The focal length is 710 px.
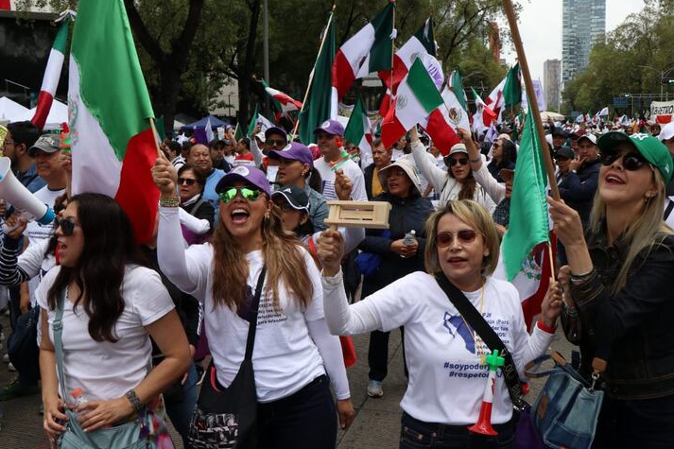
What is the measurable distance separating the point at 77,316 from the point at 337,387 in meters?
1.16

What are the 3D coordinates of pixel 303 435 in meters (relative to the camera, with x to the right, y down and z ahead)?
(-0.14, 0.87, 2.92)

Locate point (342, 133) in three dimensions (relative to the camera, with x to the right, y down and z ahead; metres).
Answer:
(0.06, -0.90, 6.98)

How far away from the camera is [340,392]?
125 inches

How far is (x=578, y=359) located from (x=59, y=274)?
6.82 ft

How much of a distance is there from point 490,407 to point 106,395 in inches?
56.9

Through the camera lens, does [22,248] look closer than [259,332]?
No

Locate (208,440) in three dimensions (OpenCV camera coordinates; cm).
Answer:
(-51, 85, 280)

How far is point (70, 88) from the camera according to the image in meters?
3.38

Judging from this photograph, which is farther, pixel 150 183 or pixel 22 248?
pixel 22 248

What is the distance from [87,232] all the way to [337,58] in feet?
21.2

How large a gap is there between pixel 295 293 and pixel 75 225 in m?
0.91

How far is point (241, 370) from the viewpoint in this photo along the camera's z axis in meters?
2.84

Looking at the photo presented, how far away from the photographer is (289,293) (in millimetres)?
2941

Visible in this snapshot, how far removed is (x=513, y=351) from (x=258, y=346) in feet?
3.32

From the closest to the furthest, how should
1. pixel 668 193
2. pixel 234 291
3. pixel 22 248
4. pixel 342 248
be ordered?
pixel 342 248, pixel 234 291, pixel 668 193, pixel 22 248

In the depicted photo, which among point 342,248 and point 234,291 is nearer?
point 342,248

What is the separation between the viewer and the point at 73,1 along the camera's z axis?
66.3 ft

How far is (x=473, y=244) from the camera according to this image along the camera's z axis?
273cm

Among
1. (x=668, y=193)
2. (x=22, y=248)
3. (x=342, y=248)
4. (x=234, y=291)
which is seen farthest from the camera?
(x=22, y=248)

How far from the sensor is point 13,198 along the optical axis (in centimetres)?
392

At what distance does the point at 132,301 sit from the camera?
273 cm

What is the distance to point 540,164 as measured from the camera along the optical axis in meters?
2.91
